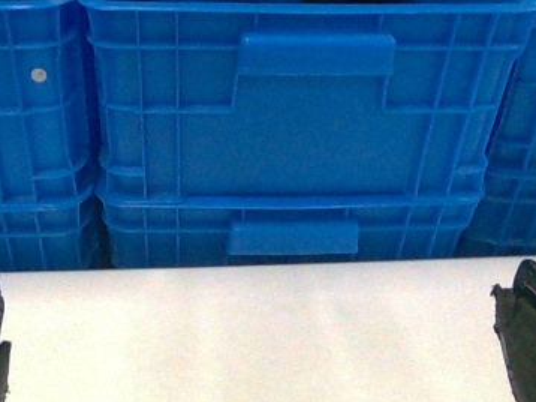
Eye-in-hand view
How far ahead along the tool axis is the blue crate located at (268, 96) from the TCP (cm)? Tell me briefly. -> The blue crate located at (268, 96) is 31.6 centimetres ahead.
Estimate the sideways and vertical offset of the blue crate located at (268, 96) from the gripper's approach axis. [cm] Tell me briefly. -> Shift 4.0 centimetres right and 11.2 centimetres down.
